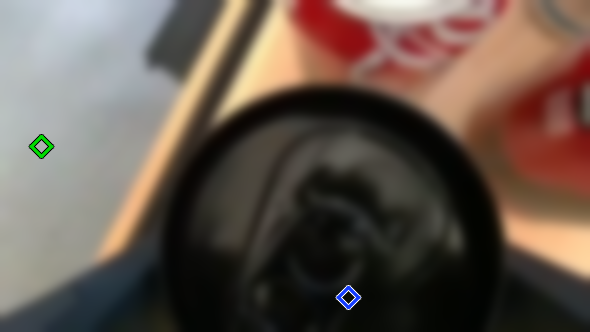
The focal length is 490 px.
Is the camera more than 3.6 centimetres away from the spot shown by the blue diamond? yes
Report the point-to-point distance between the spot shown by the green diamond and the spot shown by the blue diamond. ~121.7 centimetres
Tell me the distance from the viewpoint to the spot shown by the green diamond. ~112.5 centimetres
